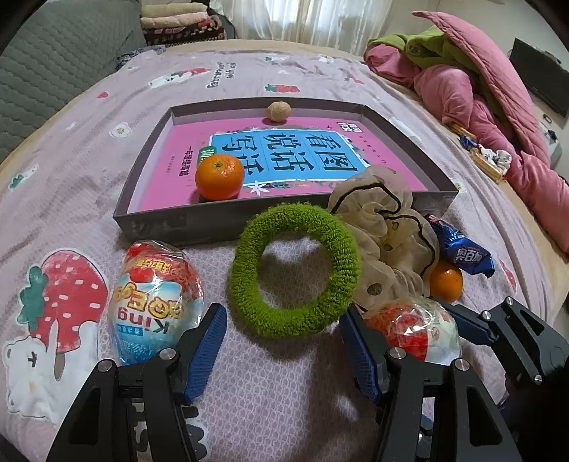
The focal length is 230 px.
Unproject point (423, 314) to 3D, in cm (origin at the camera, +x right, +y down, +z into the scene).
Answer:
(7.0, 4.1, 9.4)

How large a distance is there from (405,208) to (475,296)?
0.12 meters

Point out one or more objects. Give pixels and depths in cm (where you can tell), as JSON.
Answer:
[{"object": "walnut", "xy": [278, 111], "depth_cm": 27.9}, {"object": "shallow grey box", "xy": [165, 220], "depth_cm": 13.6}, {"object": "green fuzzy ring", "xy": [294, 268]}, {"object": "beige scrunchie", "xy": [389, 231], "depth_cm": 14.0}, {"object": "blue snack packet", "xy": [462, 249], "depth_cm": 13.3}]

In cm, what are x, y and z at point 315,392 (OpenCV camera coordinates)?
(1.8, 8.9, 10.5)

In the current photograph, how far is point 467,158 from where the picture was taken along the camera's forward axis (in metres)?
0.35

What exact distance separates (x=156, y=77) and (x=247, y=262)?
612 millimetres

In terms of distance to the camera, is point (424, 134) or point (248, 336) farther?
point (424, 134)

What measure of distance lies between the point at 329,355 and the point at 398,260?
79 mm

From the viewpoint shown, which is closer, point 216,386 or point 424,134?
point 216,386

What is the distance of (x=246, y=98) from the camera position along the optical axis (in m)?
0.29

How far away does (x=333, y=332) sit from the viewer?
0.13 m

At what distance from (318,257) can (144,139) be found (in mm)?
266

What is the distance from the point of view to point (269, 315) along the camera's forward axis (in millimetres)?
116

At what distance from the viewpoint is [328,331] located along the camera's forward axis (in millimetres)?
129

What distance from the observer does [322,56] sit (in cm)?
72.0

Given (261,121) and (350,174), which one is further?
(261,121)

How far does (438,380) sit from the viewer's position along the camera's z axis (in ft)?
0.18

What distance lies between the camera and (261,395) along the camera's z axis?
0.333ft
